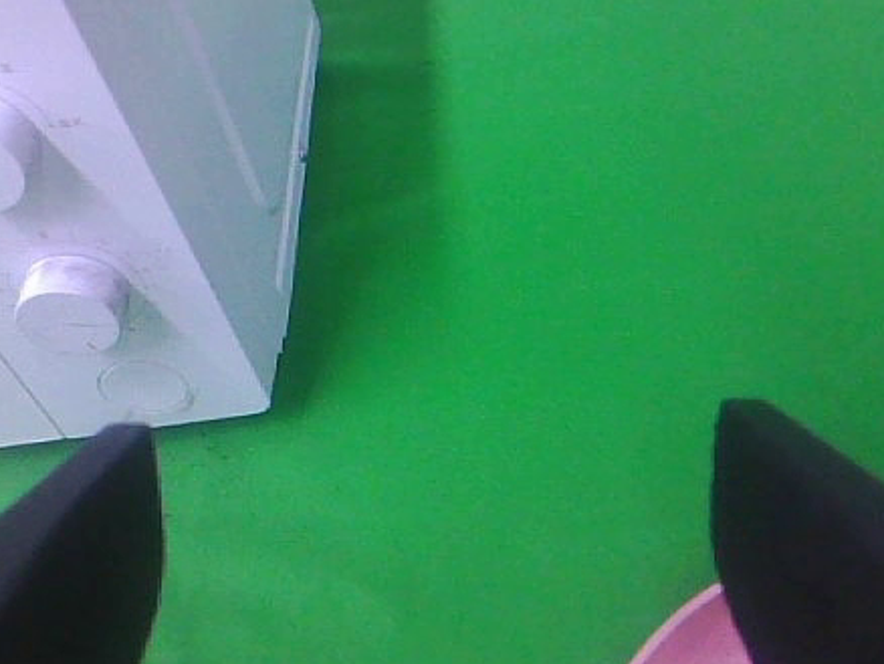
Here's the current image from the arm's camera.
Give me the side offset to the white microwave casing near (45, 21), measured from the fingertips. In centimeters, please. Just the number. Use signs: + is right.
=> -10.2
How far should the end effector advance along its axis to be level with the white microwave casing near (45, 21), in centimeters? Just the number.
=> 18.8
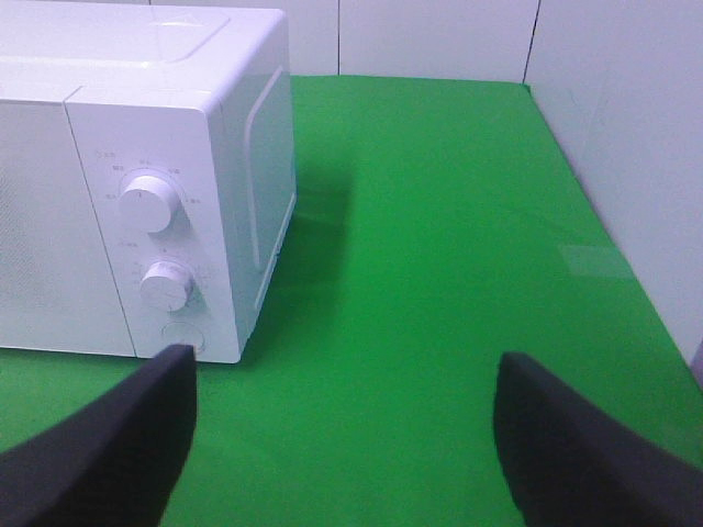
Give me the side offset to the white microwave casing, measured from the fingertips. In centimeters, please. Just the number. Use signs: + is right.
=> -13.3
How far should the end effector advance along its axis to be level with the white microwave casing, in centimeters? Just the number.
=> 26.8
